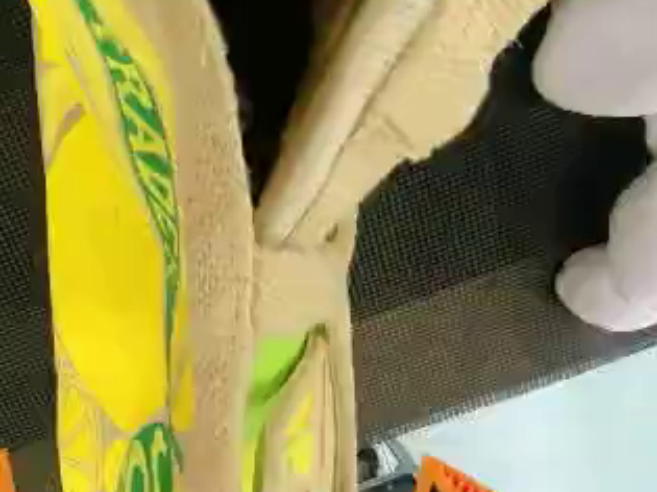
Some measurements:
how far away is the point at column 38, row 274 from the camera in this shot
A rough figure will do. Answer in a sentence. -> Looking through the camera, the point at column 38, row 274 is about 35cm away.
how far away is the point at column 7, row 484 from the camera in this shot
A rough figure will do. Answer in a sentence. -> Looking through the camera, the point at column 7, row 484 is about 14cm away.
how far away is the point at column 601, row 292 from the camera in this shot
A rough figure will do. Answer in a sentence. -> Looking through the camera, the point at column 601, row 292 is about 42cm away.
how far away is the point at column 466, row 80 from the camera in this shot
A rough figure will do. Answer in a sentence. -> Looking through the camera, the point at column 466, row 80 is about 13cm away.
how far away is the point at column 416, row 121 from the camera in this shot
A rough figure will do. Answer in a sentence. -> Looking through the camera, the point at column 416, row 121 is about 13cm away.
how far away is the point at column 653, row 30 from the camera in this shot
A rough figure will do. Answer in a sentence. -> Looking through the camera, the point at column 653, row 30 is about 33cm away.
